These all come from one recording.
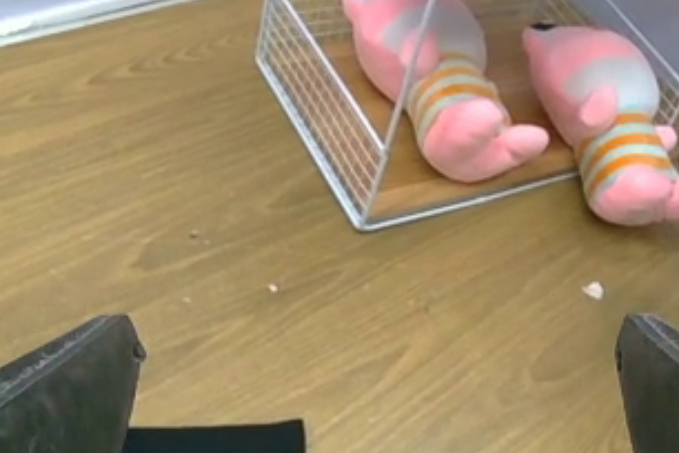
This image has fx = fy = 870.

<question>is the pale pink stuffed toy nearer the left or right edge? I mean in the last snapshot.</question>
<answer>right</answer>
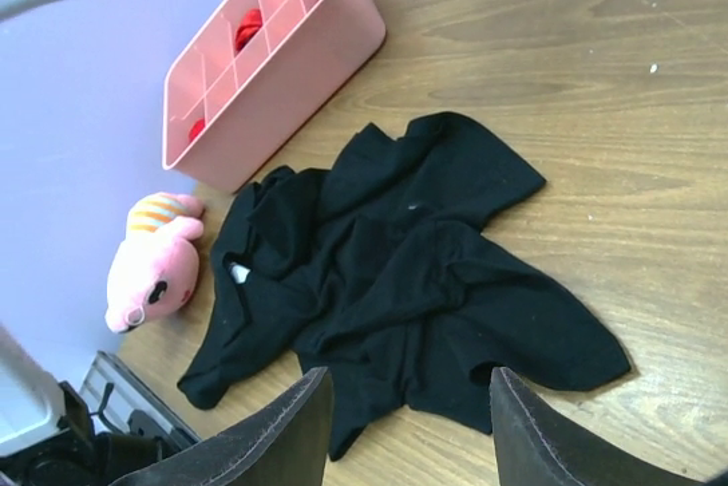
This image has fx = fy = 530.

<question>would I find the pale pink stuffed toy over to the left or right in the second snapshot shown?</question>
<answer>left</answer>
